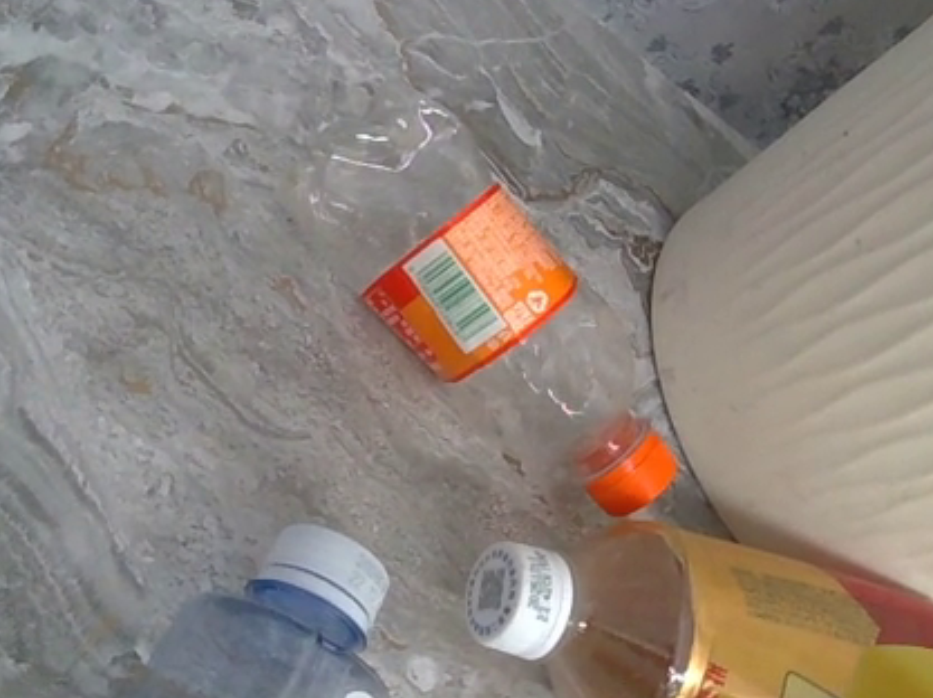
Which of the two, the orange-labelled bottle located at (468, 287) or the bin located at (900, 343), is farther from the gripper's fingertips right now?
The bin.
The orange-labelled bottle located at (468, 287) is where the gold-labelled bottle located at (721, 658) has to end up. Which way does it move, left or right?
Left.
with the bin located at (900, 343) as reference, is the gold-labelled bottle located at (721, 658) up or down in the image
Down.
